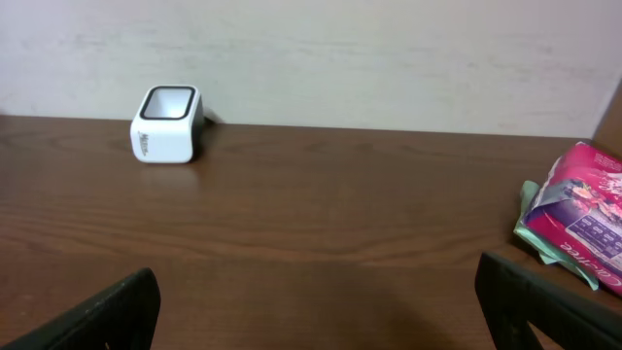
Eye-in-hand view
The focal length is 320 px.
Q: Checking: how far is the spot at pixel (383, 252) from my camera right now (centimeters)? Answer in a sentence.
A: Seen from the camera, the spot at pixel (383, 252) lies at a depth of 33.6 centimeters.
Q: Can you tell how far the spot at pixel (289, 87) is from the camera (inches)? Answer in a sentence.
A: The spot at pixel (289, 87) is at a depth of 22.0 inches.
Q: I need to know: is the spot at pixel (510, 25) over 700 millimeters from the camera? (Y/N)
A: N
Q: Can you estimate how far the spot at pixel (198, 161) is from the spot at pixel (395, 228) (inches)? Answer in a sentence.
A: The spot at pixel (198, 161) lies at a distance from the spot at pixel (395, 228) of about 12.0 inches.
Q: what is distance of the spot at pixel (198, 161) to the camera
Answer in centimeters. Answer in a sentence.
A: Along the camera's viewing axis, the spot at pixel (198, 161) is 48.3 centimeters out.
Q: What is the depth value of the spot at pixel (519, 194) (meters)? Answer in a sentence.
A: Relative to the camera, the spot at pixel (519, 194) sits at a depth of 0.440 meters.
